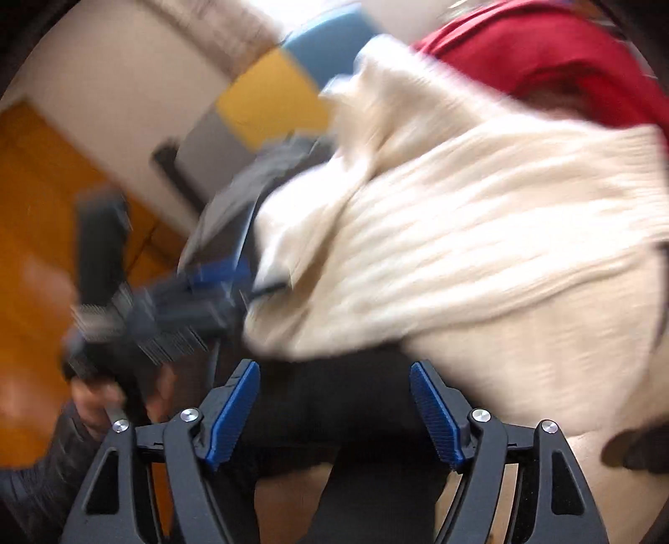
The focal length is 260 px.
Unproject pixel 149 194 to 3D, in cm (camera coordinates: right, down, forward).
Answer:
(-131.4, -66.5, 137.1)

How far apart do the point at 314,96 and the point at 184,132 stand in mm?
849

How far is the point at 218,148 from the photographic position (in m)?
1.047

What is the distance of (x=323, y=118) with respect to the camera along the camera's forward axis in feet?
3.028

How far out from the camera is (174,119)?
102.2 centimetres

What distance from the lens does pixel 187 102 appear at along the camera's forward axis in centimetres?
96.6

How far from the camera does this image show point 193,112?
40.29 inches

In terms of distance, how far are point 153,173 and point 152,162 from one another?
8.7 cm

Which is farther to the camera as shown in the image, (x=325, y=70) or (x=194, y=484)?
(x=325, y=70)

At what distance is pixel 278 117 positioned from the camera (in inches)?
36.64

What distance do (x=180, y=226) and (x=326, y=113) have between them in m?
1.311

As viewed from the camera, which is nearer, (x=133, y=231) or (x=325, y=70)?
(x=325, y=70)

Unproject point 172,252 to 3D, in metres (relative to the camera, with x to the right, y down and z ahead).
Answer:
(-1.066, -0.234, 1.421)

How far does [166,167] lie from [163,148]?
4.87 inches

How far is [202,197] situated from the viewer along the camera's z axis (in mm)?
1255

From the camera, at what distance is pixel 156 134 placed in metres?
1.064

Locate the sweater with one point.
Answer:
(460,234)
